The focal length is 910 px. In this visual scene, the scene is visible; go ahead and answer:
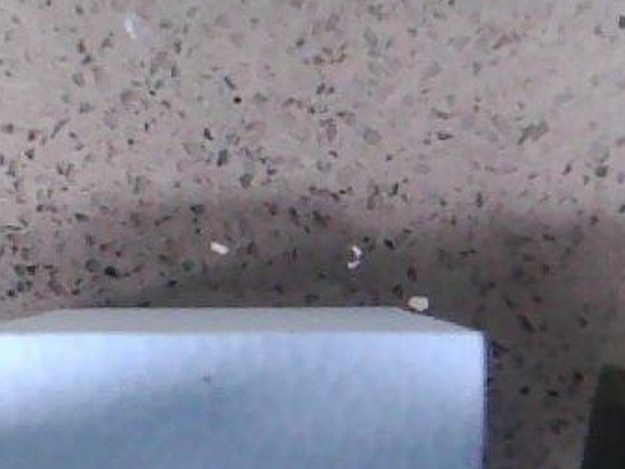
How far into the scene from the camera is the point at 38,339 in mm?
100

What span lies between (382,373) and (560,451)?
0.244ft

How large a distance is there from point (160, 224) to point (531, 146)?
0.067 meters

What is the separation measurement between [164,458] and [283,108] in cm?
7.9

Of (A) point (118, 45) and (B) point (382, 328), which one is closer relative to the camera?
(B) point (382, 328)

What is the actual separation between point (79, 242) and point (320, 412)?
0.245ft

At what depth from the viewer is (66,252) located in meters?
0.160

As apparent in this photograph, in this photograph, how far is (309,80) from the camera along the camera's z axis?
0.163m

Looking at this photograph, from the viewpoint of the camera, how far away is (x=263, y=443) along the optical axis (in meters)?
0.101

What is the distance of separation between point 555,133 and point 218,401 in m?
0.091

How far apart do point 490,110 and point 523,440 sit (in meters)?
0.058

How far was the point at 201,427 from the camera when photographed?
0.100 m

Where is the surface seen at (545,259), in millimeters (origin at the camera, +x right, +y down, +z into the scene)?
(41, 4, 164)

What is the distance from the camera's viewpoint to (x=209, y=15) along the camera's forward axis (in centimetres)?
16.3

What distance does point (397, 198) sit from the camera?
0.163m

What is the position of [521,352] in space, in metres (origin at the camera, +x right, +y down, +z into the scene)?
(0.036, 0.021, 0.163)

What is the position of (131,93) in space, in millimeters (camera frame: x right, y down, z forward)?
(-32, -25, 161)

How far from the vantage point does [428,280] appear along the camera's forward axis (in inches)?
6.41

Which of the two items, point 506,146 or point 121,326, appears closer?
point 121,326

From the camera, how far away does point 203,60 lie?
6.39 inches

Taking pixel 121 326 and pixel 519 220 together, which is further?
pixel 519 220
